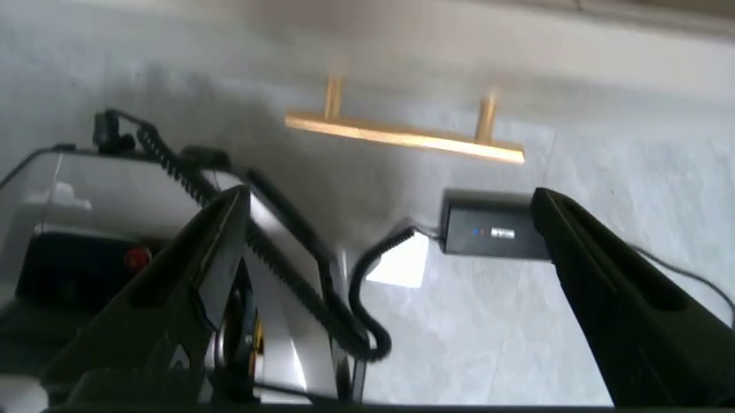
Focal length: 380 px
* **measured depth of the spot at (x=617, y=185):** 0.72 meters
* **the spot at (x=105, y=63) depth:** 0.67 meters
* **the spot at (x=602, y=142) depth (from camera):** 0.70 meters
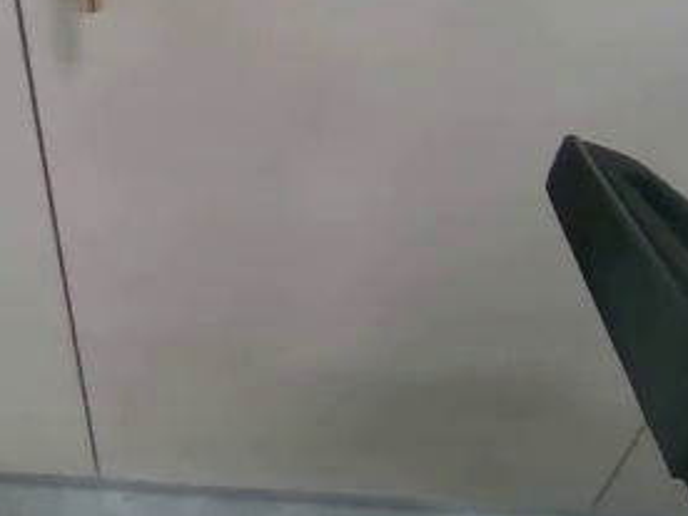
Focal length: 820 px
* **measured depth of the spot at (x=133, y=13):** 0.34 meters
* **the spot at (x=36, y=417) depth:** 0.59 meters
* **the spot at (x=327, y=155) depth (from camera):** 0.41 meters
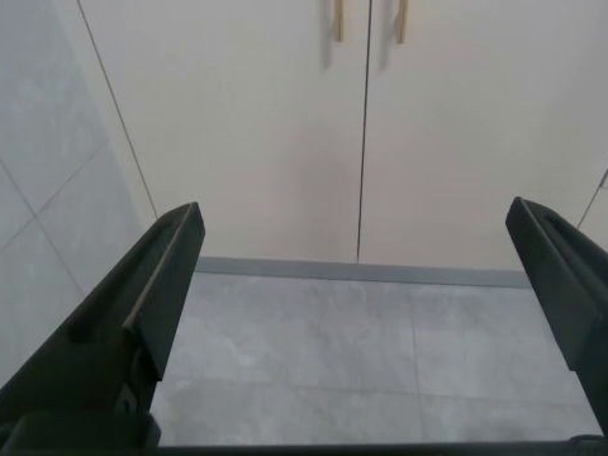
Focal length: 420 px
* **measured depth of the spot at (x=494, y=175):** 0.68 meters
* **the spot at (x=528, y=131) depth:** 0.62 meters
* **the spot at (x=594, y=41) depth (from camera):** 0.52 meters
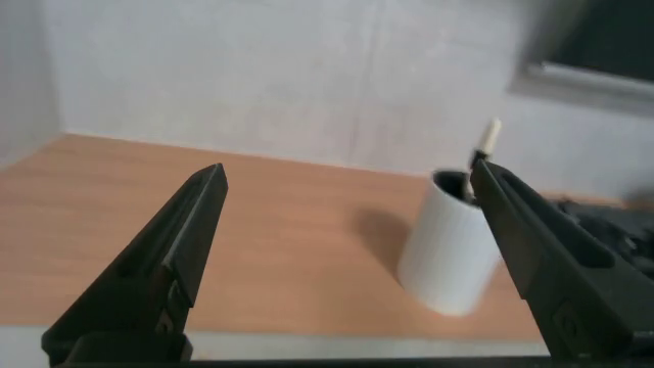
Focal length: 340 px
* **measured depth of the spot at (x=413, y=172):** 1.04 meters
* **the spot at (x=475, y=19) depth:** 0.84 meters
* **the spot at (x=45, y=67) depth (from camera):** 0.76 meters
